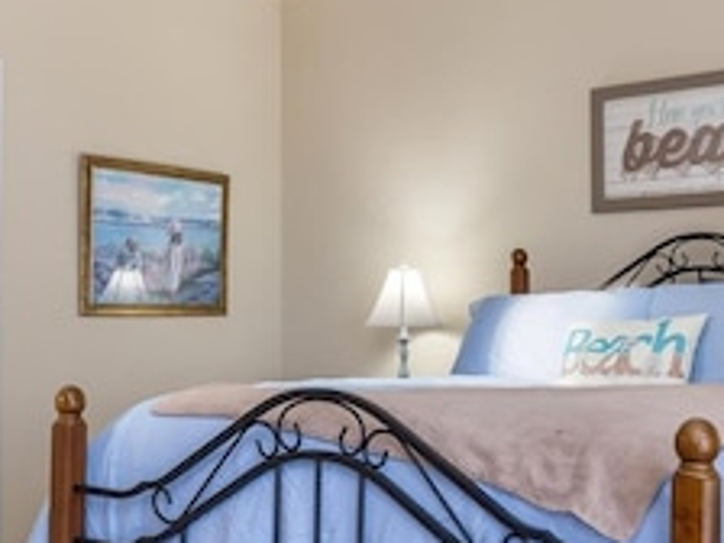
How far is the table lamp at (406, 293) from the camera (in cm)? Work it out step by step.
Endpoints: (367, 318), (436, 318)
Actual size ≈ 27.8 cm
Apparent size = 436 − 367 = 69 px
Focal length ≈ 1080 px
Distance from the camera = focal length × actual size ÷ apparent size = 1080 × 27.8 ÷ 69 = 435.1 cm
